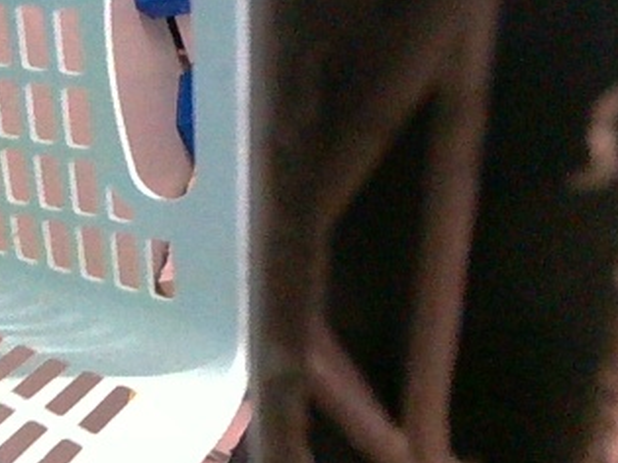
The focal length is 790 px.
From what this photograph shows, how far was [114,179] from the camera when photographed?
274 mm

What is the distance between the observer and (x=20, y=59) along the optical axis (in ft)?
0.894

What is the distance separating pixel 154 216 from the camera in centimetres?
26.8

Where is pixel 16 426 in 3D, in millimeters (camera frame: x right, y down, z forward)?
(-95, 63, 252)

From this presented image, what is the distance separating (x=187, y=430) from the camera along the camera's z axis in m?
0.252

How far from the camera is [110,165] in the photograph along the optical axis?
0.274 metres

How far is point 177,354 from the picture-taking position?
27.8 centimetres

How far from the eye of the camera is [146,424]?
0.254 m

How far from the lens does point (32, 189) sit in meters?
0.293

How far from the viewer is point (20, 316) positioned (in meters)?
0.294
